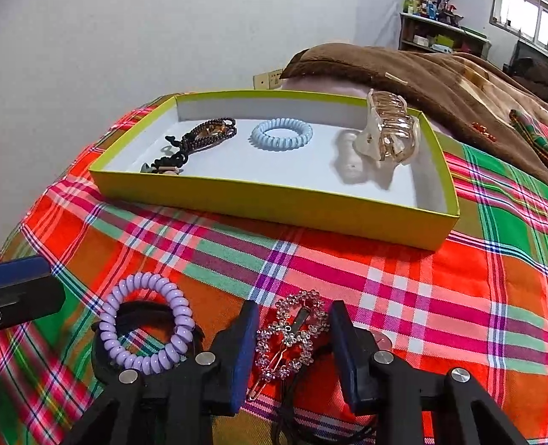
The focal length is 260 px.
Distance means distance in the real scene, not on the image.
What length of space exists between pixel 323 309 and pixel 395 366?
2.30 inches

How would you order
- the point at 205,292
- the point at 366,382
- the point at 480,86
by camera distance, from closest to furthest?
the point at 366,382 → the point at 205,292 → the point at 480,86

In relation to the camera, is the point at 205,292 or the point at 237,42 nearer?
the point at 205,292

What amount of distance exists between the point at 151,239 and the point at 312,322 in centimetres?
11.8

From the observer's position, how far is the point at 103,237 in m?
0.169

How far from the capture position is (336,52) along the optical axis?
0.398m

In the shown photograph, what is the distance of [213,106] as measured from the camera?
0.273 metres

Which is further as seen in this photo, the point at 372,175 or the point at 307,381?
the point at 372,175

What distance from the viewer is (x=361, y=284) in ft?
0.430

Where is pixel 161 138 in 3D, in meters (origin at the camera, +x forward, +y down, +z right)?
(0.265, -0.097, -0.128)

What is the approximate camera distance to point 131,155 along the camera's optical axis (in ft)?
0.755

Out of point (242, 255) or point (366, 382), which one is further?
point (242, 255)

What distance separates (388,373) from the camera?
63 millimetres

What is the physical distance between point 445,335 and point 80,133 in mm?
986

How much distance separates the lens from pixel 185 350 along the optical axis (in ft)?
0.321

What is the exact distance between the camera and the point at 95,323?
10.7cm

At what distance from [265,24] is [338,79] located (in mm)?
817

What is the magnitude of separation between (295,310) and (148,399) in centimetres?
8.1

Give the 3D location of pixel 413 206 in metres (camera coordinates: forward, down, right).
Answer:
(0.167, -0.013, 0.099)

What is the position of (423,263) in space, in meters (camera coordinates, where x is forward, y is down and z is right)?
(0.137, 0.024, 0.090)

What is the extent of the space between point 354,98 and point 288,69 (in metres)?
0.281

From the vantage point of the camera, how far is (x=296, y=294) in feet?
0.421

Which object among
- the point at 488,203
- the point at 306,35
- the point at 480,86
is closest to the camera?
the point at 488,203
